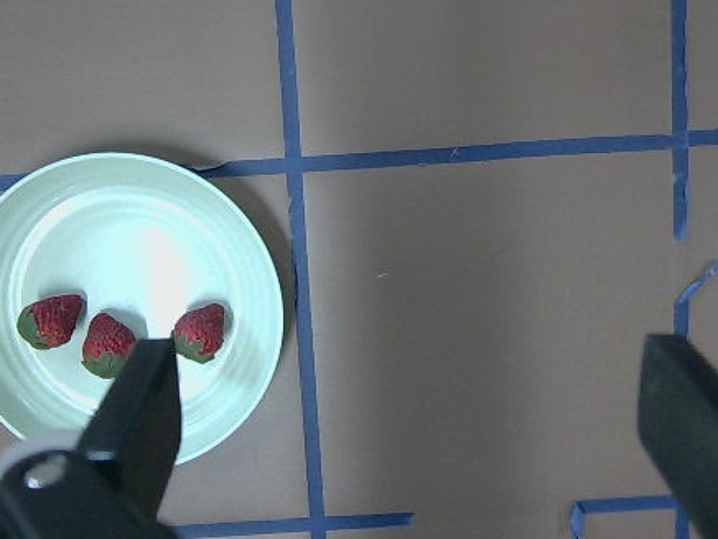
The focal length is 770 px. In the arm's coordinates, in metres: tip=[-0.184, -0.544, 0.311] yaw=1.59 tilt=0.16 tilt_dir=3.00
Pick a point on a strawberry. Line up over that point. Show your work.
Strawberry: at (48, 320)
Going straight down, the gripper lands at: (370, 207)
Offset right in the picture ~ -0.191 m
Offset up in the picture ~ -0.060 m
Picture right, in the arm's axes = (cos(yaw), sin(yaw)) = (cos(1.59), sin(1.59)) = (-0.019, 1.000)
Picture up, in the arm's axes = (-sin(yaw), cos(yaw)) = (-1.000, -0.019)
Move = offset right * picture right + offset up * picture up = -0.191 * (-0.019, 1.000) + (-0.060) * (-1.000, -0.019) = (0.064, -0.190) m
New position = tip + move = (-0.184, -0.544) + (0.064, -0.190) = (-0.120, -0.734) m
Distance to move = sqrt(0.064**2 + (-0.190)**2) = 0.200 m
Lined up to begin with (within 0.02 m)? 0.200 >= 0.02, so no
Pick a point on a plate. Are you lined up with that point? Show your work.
Plate: at (132, 231)
Going straight down, the gripper lands at: (370, 207)
Offset right in the picture ~ -0.147 m
Offset up in the picture ~ -0.012 m
Picture right, in the arm's axes = (cos(yaw), sin(yaw)) = (cos(1.59), sin(1.59)) = (-0.019, 1.000)
Picture up, in the arm's axes = (-sin(yaw), cos(yaw)) = (-1.000, -0.019)
Move = offset right * picture right + offset up * picture up = -0.147 * (-0.019, 1.000) + (-0.012) * (-1.000, -0.019) = (0.015, -0.147) m
New position = tip + move = (-0.184, -0.544) + (0.015, -0.147) = (-0.169, -0.691) m
Distance to move = sqrt(0.015**2 + (-0.147)**2) = 0.148 m
Lined up (within 0.02 m)? 0.148 >= 0.02, so no
